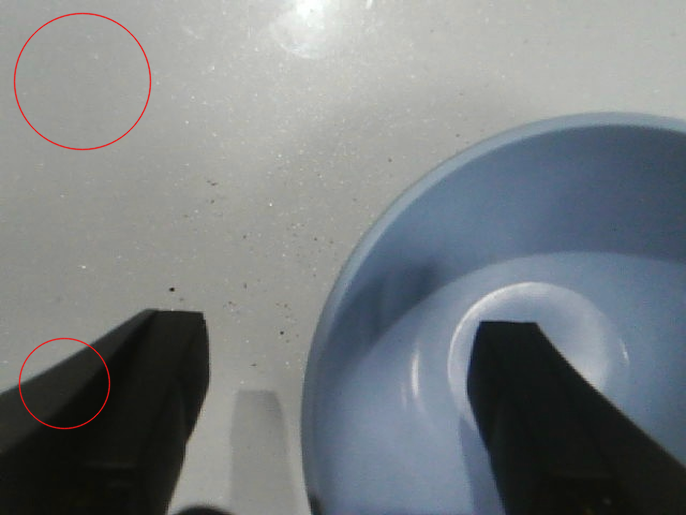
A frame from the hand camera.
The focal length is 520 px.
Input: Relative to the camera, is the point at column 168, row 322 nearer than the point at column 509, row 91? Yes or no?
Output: yes
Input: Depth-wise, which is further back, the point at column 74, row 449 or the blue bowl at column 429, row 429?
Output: the blue bowl at column 429, row 429
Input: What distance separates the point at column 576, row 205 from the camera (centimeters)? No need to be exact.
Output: 15 cm
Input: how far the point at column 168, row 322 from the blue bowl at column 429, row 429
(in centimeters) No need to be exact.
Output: 10 cm
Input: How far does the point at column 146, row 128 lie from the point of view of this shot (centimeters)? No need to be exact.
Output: 18 cm
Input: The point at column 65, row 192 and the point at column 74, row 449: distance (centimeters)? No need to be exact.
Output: 13 cm
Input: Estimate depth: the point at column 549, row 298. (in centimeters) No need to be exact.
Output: 17 cm
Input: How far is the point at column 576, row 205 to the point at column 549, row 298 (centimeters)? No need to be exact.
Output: 4 cm
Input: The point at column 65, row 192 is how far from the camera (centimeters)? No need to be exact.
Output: 18 cm
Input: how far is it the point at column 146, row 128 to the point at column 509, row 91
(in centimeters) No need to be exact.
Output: 13 cm
